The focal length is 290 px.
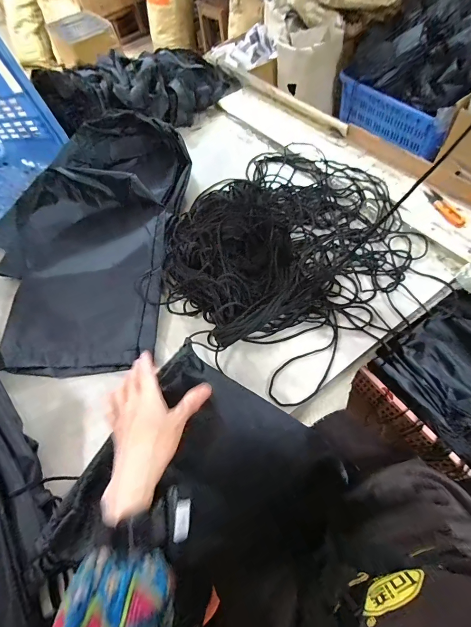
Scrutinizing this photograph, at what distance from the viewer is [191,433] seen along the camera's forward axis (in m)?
0.37

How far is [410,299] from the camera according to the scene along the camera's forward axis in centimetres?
45.9

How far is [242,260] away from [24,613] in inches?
19.78

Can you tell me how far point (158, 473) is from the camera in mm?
295

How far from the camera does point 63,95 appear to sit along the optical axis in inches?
28.49

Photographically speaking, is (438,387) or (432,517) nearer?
(432,517)

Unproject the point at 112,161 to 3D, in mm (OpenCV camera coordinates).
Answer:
(-292, -362, 719)

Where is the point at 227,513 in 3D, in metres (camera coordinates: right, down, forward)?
(-0.010, 0.255, 0.367)

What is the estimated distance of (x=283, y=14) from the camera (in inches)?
56.20

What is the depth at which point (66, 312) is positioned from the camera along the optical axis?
0.52m

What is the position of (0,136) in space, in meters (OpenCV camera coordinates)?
(-0.612, -0.460, 0.794)

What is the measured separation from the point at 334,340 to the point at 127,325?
0.34 m

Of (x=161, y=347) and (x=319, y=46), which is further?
(x=319, y=46)

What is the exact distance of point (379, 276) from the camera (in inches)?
18.97

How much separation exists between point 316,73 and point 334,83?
0.374ft

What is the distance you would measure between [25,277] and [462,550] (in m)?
0.79

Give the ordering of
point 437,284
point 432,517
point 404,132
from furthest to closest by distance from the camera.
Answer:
point 404,132 > point 437,284 > point 432,517

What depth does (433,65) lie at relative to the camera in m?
1.29

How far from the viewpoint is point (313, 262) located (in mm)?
507

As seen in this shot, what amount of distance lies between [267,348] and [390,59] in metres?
1.50

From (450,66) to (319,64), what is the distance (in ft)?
1.85

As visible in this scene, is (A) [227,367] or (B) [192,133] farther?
(B) [192,133]

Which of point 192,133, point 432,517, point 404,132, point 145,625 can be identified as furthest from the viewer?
point 404,132
